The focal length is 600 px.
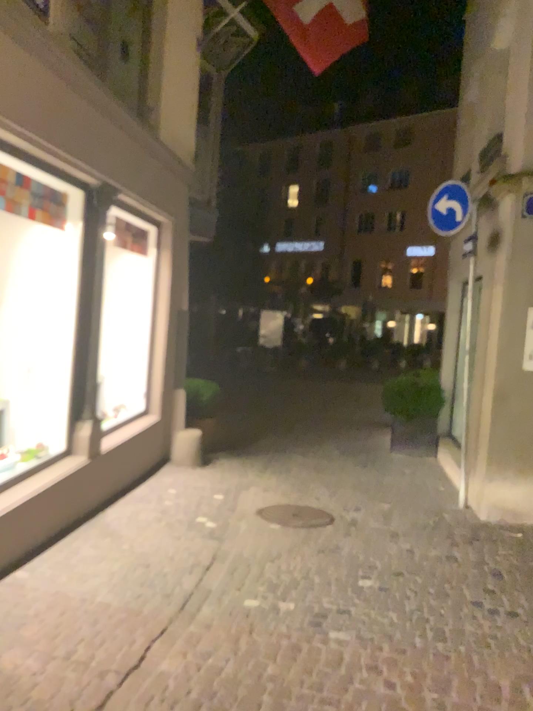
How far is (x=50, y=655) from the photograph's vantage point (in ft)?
9.50

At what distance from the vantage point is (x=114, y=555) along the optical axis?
4250 millimetres

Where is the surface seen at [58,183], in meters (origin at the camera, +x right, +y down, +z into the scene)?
(-1.49, -1.18, 4.31)

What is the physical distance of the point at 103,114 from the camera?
4715 millimetres

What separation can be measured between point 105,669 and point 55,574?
1138 mm

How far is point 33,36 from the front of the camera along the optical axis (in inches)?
136

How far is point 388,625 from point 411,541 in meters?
1.43

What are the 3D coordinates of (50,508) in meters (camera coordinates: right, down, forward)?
(-1.58, 1.17, 4.39)

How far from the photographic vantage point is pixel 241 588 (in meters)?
3.83

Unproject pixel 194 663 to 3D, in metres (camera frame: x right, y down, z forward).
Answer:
(-0.35, 1.55, 2.94)

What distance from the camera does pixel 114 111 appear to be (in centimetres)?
499

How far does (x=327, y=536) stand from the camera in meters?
4.87

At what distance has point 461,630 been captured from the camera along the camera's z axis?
3.43 meters

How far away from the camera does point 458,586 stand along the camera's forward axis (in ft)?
13.2
